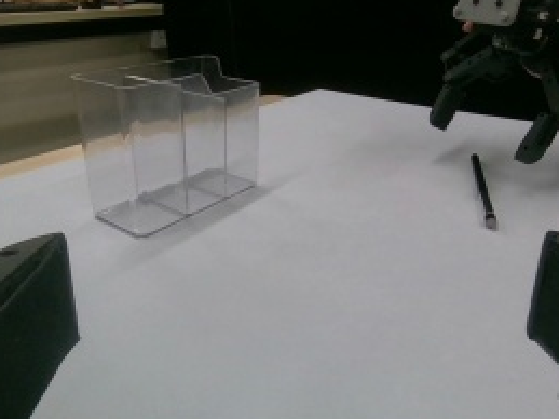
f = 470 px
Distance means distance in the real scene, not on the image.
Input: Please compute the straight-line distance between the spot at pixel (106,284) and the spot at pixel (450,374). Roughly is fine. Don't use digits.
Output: one hundred eighty-five millimetres
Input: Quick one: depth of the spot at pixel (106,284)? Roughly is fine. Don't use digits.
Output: two hundred sixty-two millimetres
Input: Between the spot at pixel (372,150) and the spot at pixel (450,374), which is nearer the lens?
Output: the spot at pixel (450,374)
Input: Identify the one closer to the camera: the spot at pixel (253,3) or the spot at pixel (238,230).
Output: the spot at pixel (238,230)
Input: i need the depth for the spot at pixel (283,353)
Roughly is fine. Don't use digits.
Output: two hundred twenty-one millimetres
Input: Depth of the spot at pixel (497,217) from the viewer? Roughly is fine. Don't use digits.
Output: three hundred sixty-one millimetres
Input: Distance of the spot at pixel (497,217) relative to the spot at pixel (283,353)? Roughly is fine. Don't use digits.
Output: two hundred twenty-three millimetres
